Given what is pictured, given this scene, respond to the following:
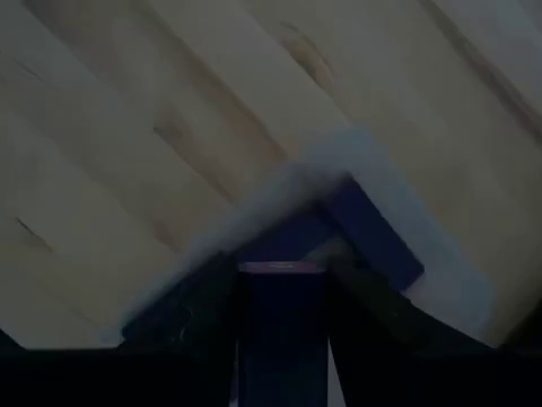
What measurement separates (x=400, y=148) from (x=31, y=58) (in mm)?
229

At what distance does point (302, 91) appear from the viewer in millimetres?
228

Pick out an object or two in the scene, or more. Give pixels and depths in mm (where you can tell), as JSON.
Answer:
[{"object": "purple block", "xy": [280, 296], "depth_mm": 91}, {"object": "clear bin", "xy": [447, 271]}]

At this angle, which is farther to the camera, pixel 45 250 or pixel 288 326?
pixel 45 250

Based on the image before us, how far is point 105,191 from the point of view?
212 mm

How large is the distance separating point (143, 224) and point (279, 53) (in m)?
0.13

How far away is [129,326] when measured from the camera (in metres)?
0.22

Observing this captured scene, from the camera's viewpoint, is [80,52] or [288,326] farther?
[80,52]

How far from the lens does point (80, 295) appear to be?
0.703 feet

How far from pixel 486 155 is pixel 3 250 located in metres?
0.31

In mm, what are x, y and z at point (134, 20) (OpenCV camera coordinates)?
(-79, -106, 208)

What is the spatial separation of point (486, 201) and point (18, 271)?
30.2 centimetres

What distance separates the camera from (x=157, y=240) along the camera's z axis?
0.721 ft

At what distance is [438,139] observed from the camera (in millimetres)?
247

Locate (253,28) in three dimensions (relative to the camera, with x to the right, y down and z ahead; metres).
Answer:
(-0.011, -0.105, 0.220)

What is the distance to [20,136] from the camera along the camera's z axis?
0.661 feet

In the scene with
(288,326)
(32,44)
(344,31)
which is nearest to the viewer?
(288,326)

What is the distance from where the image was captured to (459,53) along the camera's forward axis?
0.24 metres
